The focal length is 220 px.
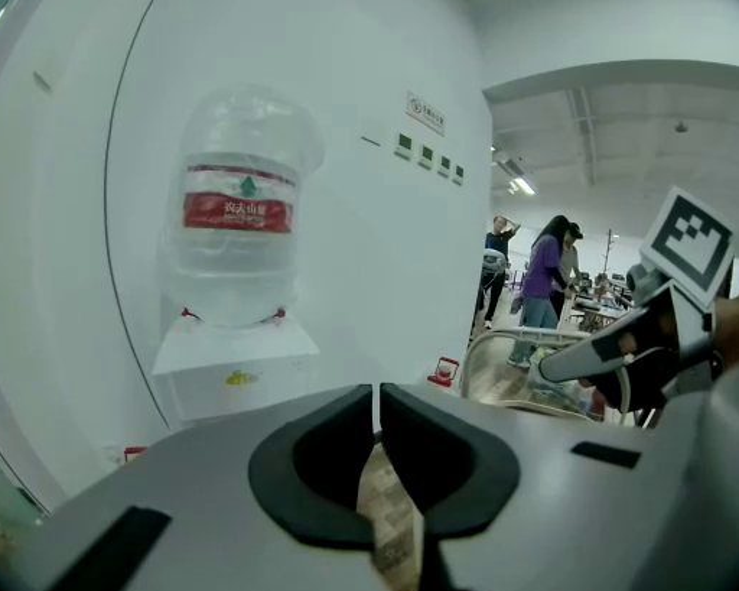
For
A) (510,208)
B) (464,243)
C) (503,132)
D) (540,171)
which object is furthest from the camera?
(510,208)

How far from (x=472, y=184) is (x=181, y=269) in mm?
1242

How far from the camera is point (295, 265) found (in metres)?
0.430

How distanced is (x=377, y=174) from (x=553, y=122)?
369.0 cm

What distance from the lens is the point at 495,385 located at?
5.212 feet

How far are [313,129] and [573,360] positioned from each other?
1.601ft

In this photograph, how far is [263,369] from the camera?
13.21 inches

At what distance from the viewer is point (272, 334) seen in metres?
0.393

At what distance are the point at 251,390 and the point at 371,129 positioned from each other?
791 mm

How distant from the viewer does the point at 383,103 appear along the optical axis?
60.3 centimetres

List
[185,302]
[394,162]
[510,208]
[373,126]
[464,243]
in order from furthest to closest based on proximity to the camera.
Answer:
1. [510,208]
2. [464,243]
3. [394,162]
4. [373,126]
5. [185,302]

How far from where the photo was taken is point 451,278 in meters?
1.059

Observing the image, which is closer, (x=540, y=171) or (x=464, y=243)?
(x=464, y=243)

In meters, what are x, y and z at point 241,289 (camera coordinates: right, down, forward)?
(-0.214, -0.008, 0.338)

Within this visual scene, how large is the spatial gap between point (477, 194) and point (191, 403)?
137.5cm

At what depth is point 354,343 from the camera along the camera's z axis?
0.790 metres

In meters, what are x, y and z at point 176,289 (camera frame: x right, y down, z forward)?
(-0.322, -0.006, 0.299)

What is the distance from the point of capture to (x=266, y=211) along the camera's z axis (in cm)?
31.5

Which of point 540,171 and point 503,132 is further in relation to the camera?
point 540,171

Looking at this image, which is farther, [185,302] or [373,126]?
[373,126]

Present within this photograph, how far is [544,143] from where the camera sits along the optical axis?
2.645 m

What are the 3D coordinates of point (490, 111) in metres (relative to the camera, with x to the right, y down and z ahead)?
(0.747, -1.143, 0.989)

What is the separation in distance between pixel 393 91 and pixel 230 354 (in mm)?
940
